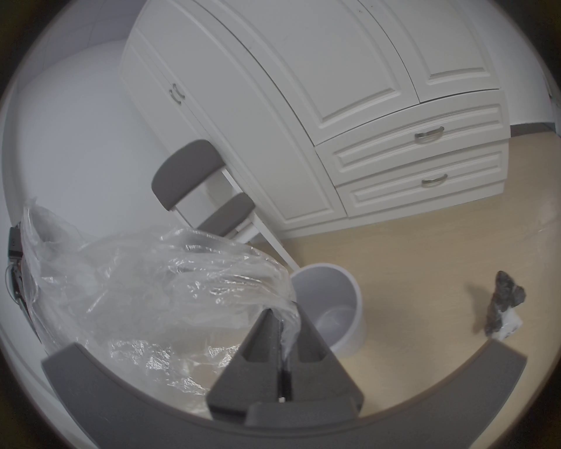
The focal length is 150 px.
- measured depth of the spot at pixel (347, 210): 667 millimetres
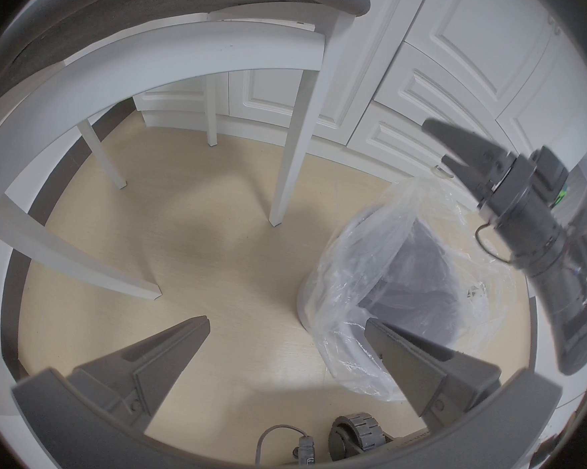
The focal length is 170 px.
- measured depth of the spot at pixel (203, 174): 459 millimetres
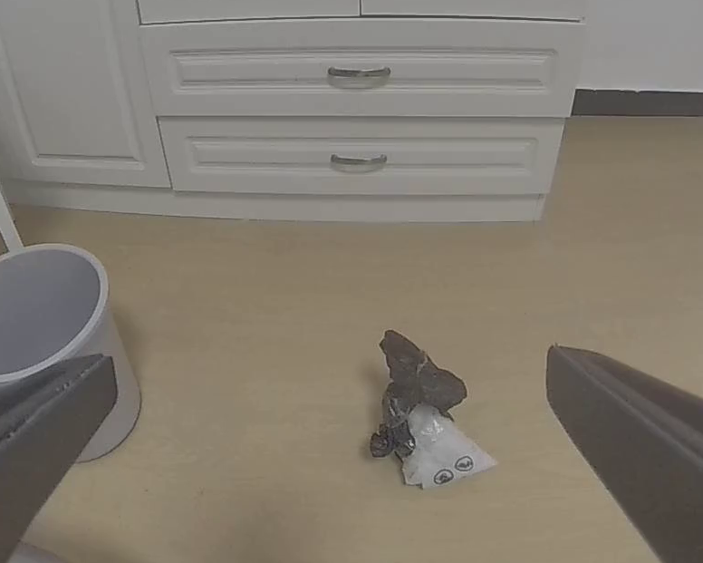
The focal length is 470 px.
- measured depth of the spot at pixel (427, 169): 900 millimetres
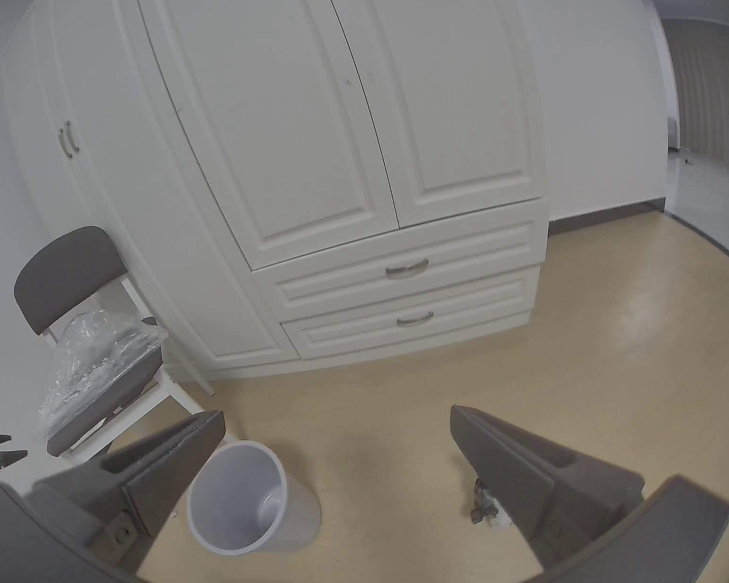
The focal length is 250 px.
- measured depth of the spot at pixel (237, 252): 580 millimetres
